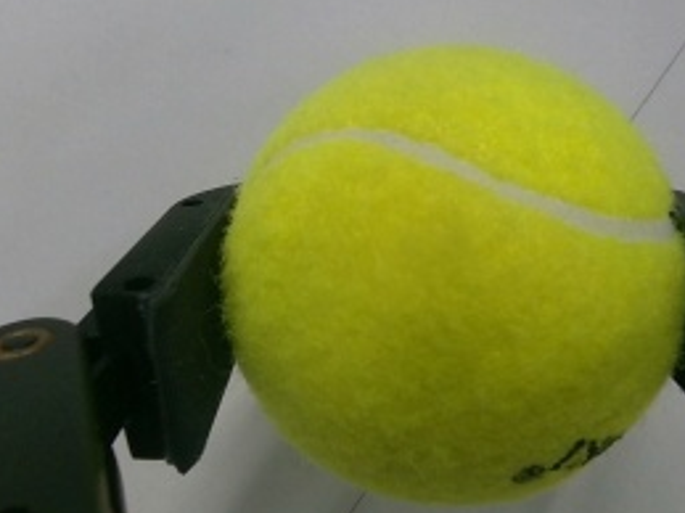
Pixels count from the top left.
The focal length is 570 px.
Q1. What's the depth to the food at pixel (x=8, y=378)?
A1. not found

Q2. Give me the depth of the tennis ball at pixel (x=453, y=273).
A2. 6.8 centimetres

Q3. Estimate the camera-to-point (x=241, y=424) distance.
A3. 12.9 centimetres

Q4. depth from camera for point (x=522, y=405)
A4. 7.0 centimetres

